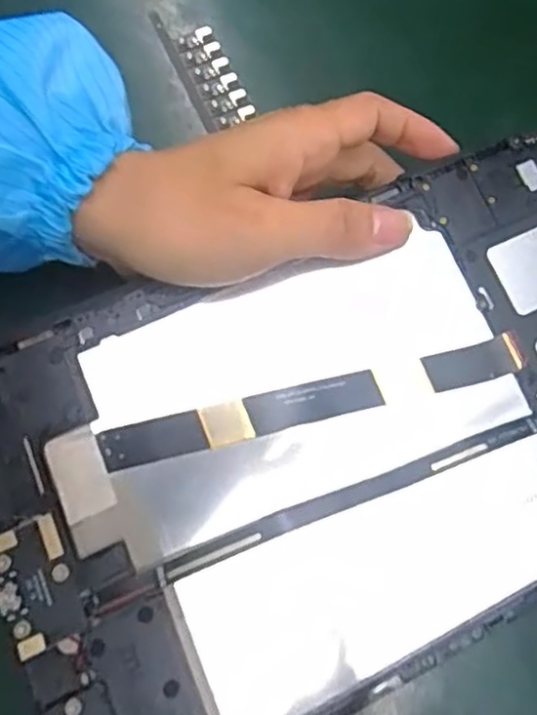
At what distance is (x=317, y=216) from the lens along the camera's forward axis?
232 millimetres

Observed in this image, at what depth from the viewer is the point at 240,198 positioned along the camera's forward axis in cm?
22.5

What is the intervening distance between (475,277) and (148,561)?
14.7 centimetres

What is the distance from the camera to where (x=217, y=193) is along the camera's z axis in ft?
0.737

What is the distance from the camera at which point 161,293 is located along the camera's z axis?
251mm

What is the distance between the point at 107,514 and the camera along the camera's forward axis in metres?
0.245

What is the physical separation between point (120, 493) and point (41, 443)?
0.031 m

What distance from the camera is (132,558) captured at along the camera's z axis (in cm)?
24.2

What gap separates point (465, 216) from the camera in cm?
25.5

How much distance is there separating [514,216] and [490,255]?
0.019 meters

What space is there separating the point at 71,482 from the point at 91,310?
56 millimetres

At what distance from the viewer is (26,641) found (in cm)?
23.8

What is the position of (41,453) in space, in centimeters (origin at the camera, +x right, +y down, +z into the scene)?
(-7.3, 2.8, 24.6)

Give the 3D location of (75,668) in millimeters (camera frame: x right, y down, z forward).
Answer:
(-56, 89, 239)

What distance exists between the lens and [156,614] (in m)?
0.240

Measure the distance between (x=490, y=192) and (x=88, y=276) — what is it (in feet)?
0.529

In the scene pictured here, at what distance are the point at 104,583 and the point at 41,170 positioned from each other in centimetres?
13.2

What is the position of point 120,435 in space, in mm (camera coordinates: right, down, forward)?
(-48, 23, 247)
